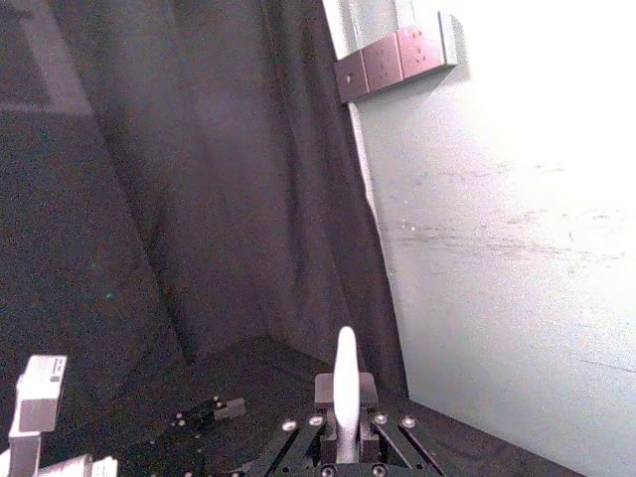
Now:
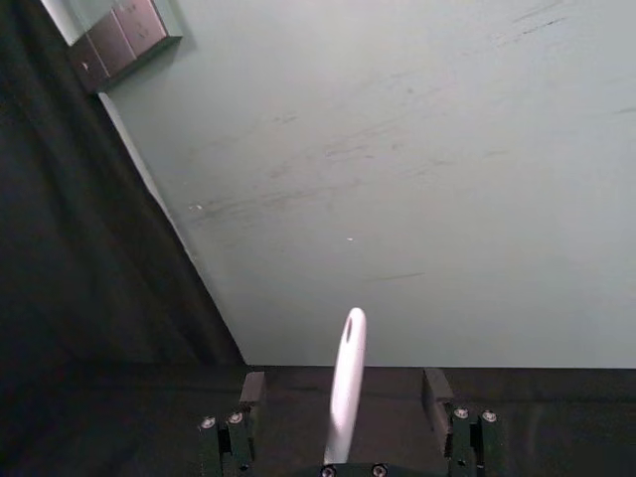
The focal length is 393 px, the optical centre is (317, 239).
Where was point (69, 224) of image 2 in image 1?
[295, 216]
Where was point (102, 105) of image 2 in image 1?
[349, 115]
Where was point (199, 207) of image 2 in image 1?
[412, 228]
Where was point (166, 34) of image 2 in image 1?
[444, 62]
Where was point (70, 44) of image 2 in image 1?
[339, 58]
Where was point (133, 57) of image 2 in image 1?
[400, 78]
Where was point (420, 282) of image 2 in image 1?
out of view
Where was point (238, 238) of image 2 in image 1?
[445, 270]
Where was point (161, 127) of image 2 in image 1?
[400, 146]
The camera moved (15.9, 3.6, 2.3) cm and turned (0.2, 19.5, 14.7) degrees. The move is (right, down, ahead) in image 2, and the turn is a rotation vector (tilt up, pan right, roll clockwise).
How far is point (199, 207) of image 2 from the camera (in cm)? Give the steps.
In image 1: (412, 228)
Lens distortion: small
With the camera's turn undone = (412, 228) rotated by (-0.2, -19.5, -14.7) degrees = (272, 223)
Shift in x = 272 - 199 = 73 px
Pixels from centre = 272 - 317 = -45 px
Depth = (focal length × move right - pixels from centre × move ahead) / shift = (393 × 15.9 - (-45) × 2.3) / 73 = (6248.7 - (-103.5)) / 73 = 6352.2 / 73 = 87.0 cm
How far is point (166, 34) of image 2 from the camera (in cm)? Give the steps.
In image 1: (444, 62)
Lens distortion: small
With the camera's turn undone = (444, 62) rotated by (-0.2, -19.5, -14.7) degrees = (261, 60)
Shift in x = 261 - 166 = 95 px
Pixels from centre = 261 - 317 = -56 px
Depth = (focal length × move right - pixels from centre × move ahead) / shift = (393 × 15.9 - (-56) × 2.3) / 95 = (6248.7 - (-128.8)) / 95 = 6377.5 / 95 = 67.1 cm
